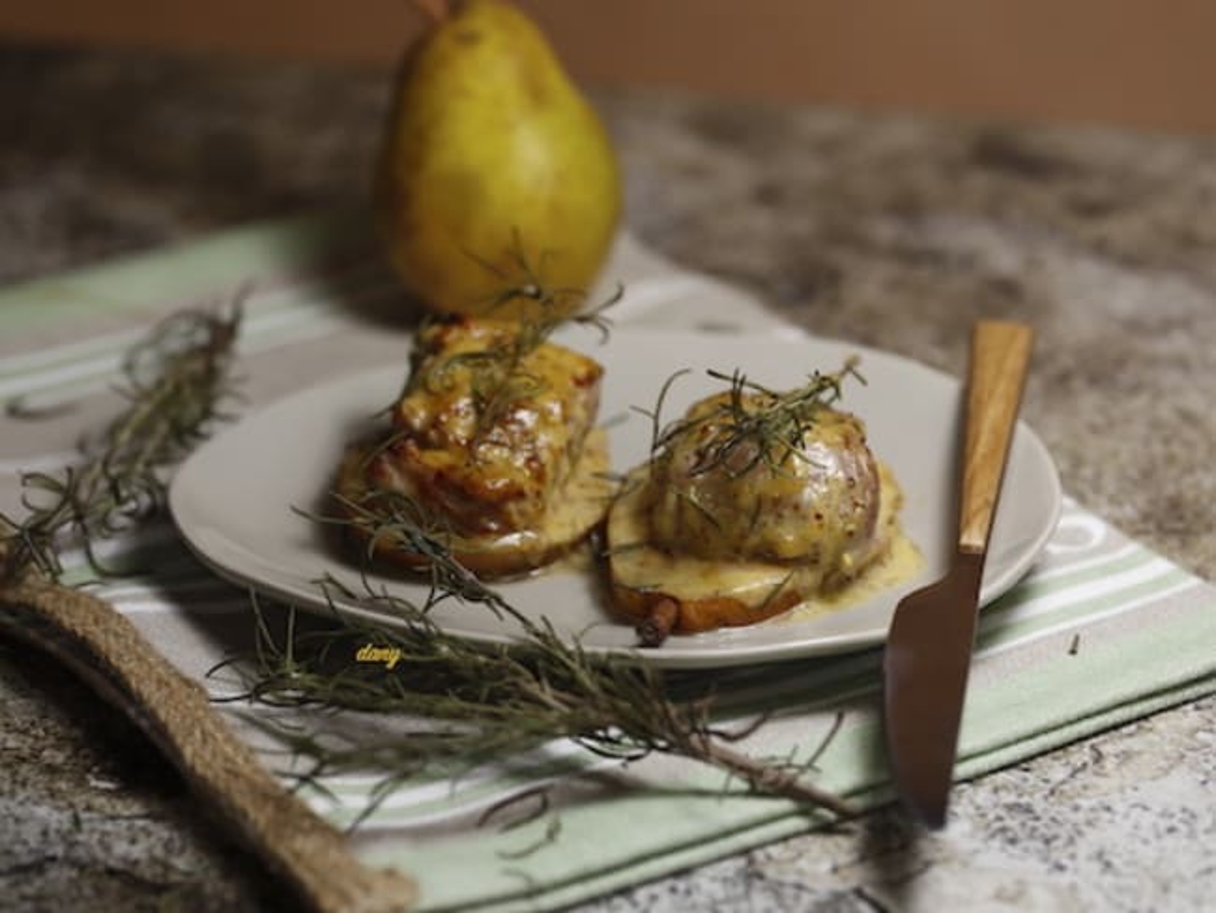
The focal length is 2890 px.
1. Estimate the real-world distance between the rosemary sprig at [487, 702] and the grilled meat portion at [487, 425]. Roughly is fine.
9 cm.
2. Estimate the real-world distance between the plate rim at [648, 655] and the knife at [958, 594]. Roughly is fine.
9 cm.
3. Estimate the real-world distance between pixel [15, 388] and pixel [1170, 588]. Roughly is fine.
42 cm.
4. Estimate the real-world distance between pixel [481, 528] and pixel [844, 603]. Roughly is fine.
10 cm.
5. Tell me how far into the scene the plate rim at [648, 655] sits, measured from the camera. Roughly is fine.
74 cm.
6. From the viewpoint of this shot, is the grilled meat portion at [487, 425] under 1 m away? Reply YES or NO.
YES.
